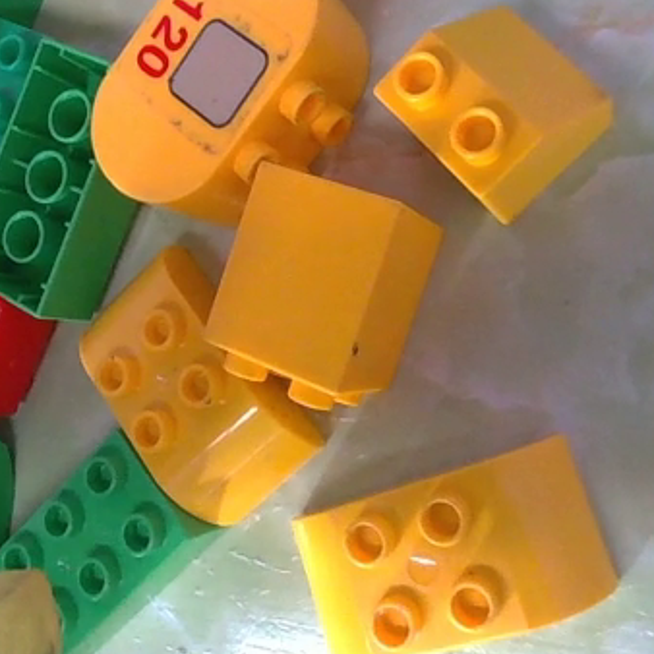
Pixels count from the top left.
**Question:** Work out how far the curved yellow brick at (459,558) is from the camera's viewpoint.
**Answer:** 0.142 m

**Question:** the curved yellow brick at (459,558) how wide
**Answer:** 0.032 m

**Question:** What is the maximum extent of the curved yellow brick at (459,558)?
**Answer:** 0.060 m

